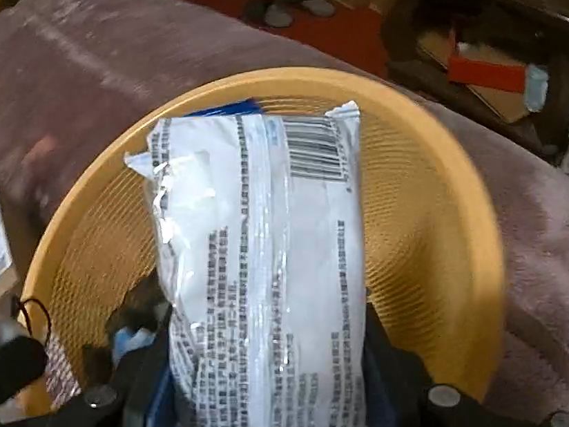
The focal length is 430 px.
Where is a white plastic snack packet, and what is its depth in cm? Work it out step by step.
Location: (256, 200)
Edges: (171, 302), (364, 291)
Apparent size = √((364 - 171)² + (302 - 291)²) = 193 px
Physical size ≈ 4.3 cm
Distance from the camera = focal length × physical size / apparent size = 430 × 4.3 / 193 = 9.6 cm
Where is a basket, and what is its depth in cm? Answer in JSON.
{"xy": [433, 237], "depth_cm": 20.4}
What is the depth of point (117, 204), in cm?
29.1
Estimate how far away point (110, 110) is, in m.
0.462
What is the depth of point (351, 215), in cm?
9.9
